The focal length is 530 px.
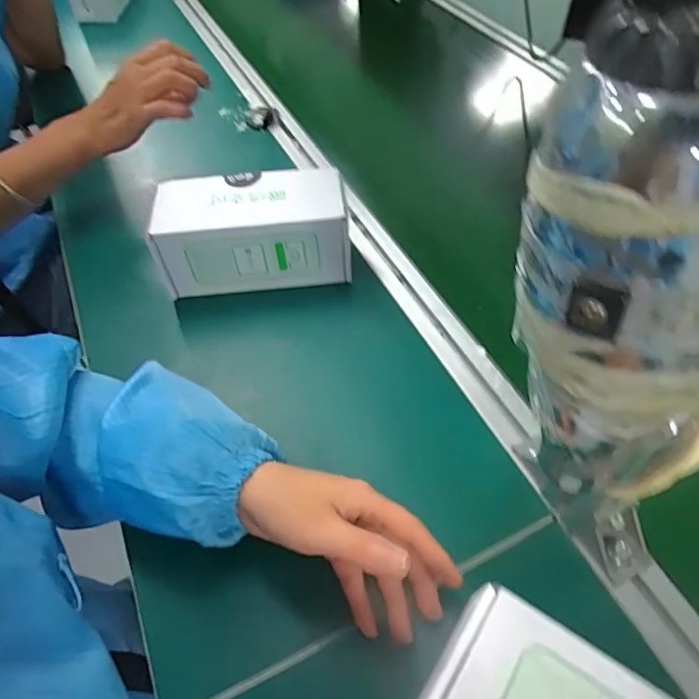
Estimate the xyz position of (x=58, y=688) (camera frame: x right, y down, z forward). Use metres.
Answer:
(-0.140, 0.163, 0.253)

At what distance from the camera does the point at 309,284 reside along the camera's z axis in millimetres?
553

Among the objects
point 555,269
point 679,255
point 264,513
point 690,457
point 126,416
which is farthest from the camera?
point 126,416

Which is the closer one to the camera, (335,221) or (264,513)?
(264,513)

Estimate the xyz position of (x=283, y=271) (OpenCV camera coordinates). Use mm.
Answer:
(-67, -79, 536)

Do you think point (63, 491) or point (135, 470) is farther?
point (63, 491)

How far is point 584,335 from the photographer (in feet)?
0.540

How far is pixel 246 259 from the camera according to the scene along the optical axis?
0.514 m

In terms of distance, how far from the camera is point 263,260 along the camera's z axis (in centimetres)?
51.7

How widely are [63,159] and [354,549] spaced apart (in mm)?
540

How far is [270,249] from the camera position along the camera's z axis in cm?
50.9

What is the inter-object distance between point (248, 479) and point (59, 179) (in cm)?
46.6

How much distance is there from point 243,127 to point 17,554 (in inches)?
25.97

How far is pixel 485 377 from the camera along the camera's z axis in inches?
18.66

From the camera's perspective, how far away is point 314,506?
32.5 centimetres

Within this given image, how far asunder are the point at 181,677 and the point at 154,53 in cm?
57.8

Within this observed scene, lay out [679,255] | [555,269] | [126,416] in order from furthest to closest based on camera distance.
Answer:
[126,416]
[555,269]
[679,255]

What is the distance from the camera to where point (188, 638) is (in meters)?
0.371

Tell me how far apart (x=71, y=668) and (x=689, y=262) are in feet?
1.044

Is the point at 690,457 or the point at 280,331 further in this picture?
the point at 280,331

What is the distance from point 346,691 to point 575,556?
0.183m

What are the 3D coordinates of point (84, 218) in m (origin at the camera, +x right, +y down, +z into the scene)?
(-0.313, -0.155, 0.622)

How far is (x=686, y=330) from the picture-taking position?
0.147 metres
